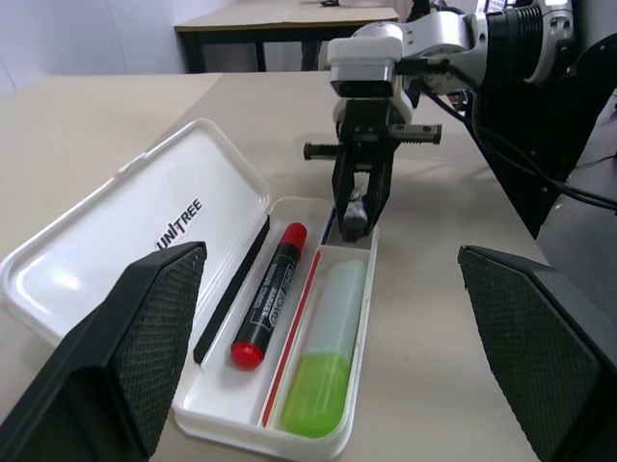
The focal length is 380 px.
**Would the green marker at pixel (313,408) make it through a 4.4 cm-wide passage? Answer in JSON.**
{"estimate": true}

